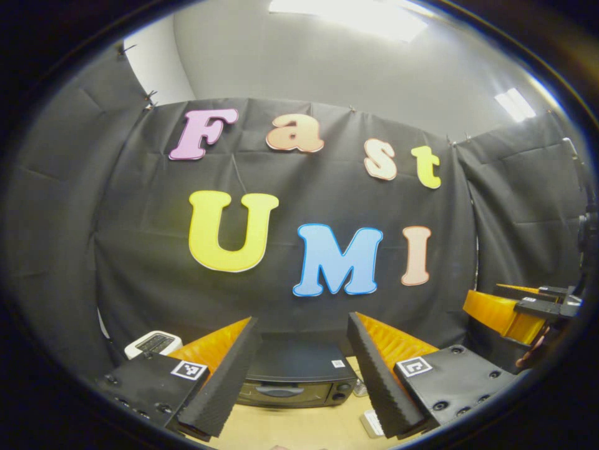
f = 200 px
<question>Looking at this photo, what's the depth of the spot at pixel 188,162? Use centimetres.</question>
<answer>Close to 59.0 cm.</answer>
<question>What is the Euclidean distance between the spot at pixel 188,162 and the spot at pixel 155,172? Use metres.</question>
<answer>Best guess: 0.146 m.</answer>
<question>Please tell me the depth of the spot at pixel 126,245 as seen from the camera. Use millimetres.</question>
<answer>Depth: 523 mm.</answer>
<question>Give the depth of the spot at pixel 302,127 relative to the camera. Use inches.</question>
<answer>25.3 in.</answer>
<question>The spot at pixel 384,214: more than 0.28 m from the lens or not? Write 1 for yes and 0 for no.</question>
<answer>1</answer>
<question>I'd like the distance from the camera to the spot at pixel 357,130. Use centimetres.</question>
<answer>About 67.6 cm from the camera.</answer>
